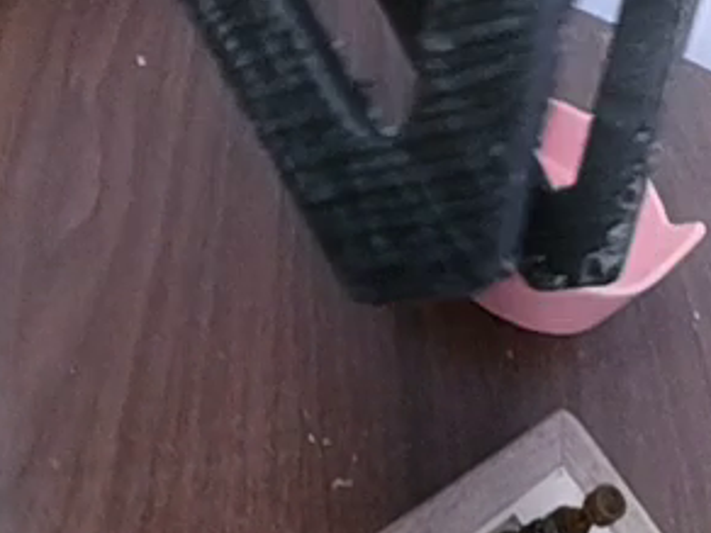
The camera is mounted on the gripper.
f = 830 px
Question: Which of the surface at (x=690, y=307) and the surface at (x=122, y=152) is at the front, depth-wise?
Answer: The surface at (x=122, y=152)

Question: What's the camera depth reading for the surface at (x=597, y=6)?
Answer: 63.6 cm

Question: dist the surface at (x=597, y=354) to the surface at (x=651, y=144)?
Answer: 28.0 cm

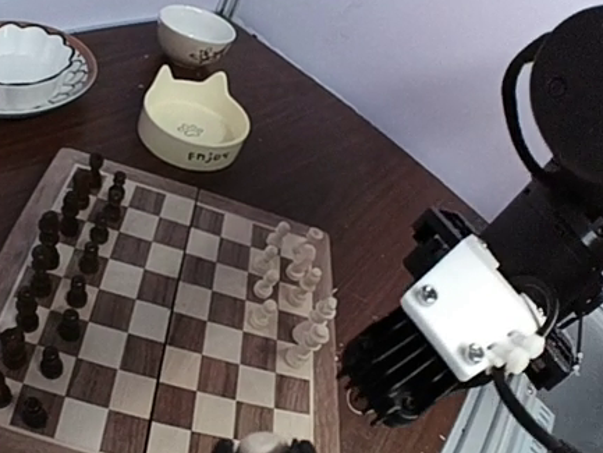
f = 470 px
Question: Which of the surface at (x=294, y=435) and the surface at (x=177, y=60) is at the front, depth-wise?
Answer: The surface at (x=294, y=435)

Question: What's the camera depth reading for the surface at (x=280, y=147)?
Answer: 61.1 cm

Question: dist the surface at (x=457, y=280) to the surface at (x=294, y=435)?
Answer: 22.0 cm

